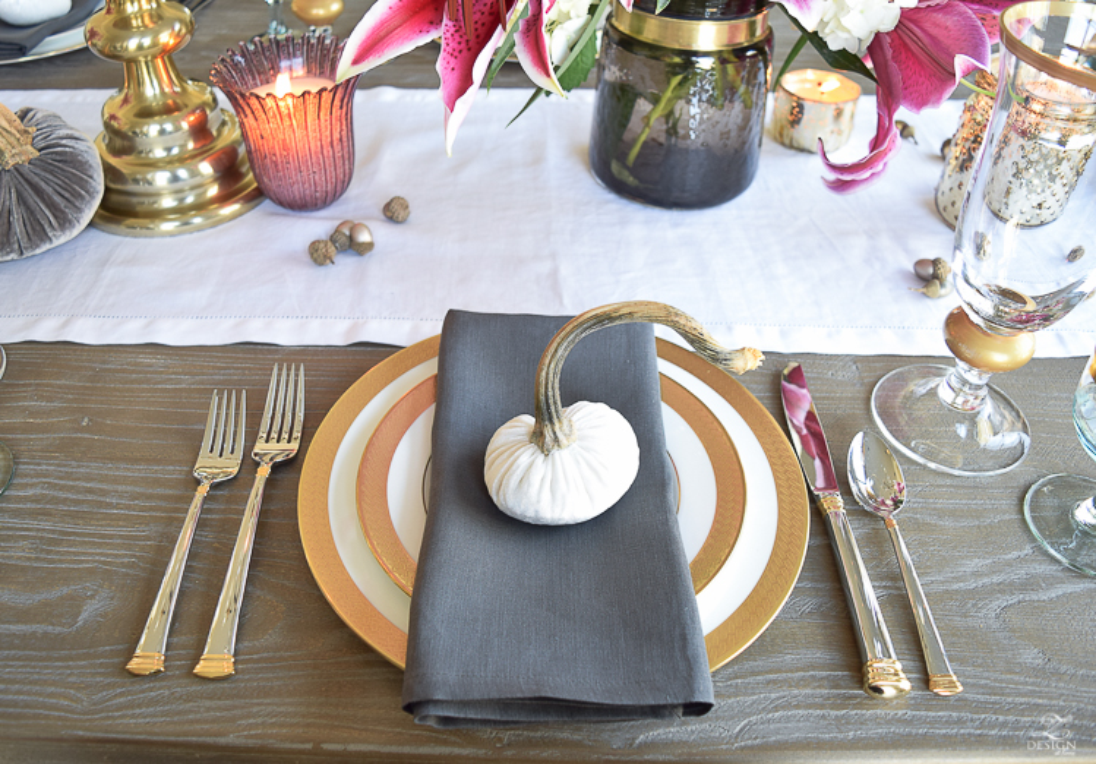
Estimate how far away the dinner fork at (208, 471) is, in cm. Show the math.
Opposite edges: (238, 390), (147, 675)
True span across the view: about 17.5 cm
Span in the image = sqrt((238 - 147)^2 + (675 - 390)^2) = 299 px
Focal length: about 780 px
Depth = focal length * true span / span in the image = 780 * 17.5 / 299 = 45.7 cm
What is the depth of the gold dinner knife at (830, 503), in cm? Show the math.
Opposite edges: (782, 371), (893, 697)
True span across the view: about 19.4 cm
Span in the image = sqrt((893 - 782)^2 + (697 - 371)^2) = 344 px
Depth = focal length * true span / span in the image = 780 * 19.4 / 344 = 44.0 cm
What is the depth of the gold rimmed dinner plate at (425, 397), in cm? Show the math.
Opposite edges: (356, 487), (745, 482)
True span across the view: about 22.4 cm
Span in the image = sqrt((745 - 356)^2 + (487 - 482)^2) = 389 px
Depth = focal length * true span / span in the image = 780 * 22.4 / 389 = 44.9 cm
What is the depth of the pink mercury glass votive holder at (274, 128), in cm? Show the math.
Opposite edges: (285, 35), (285, 208)
True span across the view: about 15.1 cm
Span in the image = 208 - 35 = 173 px
Depth = focal length * true span / span in the image = 780 * 15.1 / 173 = 68.1 cm
